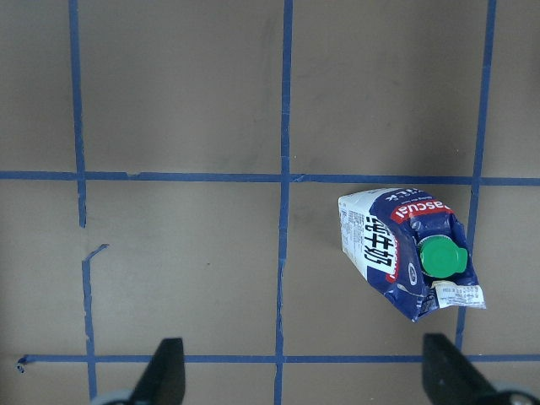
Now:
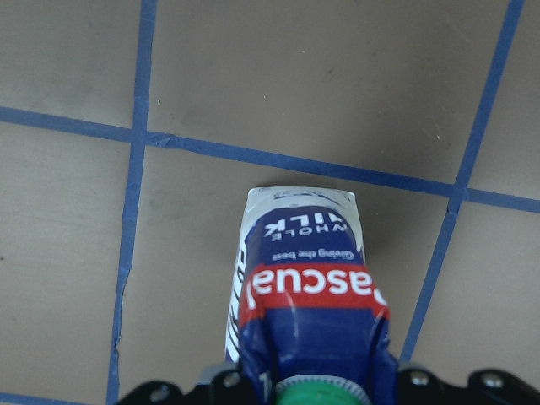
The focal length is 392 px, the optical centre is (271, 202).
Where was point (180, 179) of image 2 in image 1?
[311, 199]
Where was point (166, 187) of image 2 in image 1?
[303, 205]
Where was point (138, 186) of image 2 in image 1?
[287, 207]
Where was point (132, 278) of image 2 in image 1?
[287, 265]
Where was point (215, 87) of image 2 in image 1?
[325, 143]
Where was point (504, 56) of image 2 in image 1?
[486, 99]
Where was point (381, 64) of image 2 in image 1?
[417, 115]
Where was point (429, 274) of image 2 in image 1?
[468, 234]
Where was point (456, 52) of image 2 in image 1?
[458, 102]
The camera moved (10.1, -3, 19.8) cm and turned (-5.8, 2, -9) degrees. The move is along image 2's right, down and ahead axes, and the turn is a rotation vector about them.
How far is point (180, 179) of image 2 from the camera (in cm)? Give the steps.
Match in image 1: (311, 199)
Lens distortion: small
Without the rotation = (311, 199) rotated by (5.8, -2, 9) degrees = (301, 165)
Shift in x = 301 - 180 = 121 px
Pixels from centre = 301 - 271 = 30 px
Depth = (focal length * move right - pixels from centre * move ahead) / shift = (392 * 10.1 - 30 * 19.8) / 121 = (3959.2 - 594) / 121 = 3365.2 / 121 = 27.8 cm
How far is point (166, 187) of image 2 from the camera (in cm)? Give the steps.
Match in image 1: (303, 205)
Lens distortion: small
Without the rotation = (303, 205) rotated by (5.8, -2, 9) degrees = (292, 169)
Shift in x = 292 - 166 = 126 px
Pixels from centre = 292 - 271 = 21 px
Depth = (focal length * move right - pixels from centre * move ahead) / shift = (392 * 10.1 - 21 * 19.8) / 126 = (3959.2 - 415.8) / 126 = 3543.4 / 126 = 28.1 cm
